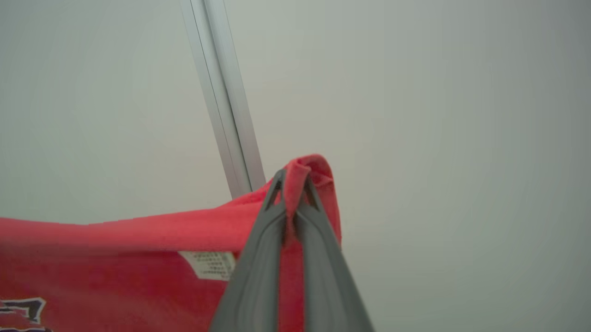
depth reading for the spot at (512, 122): 12.8 inches
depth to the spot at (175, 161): 15.7 inches
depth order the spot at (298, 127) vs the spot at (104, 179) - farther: the spot at (104, 179)
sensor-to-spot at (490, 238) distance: 14.2 inches
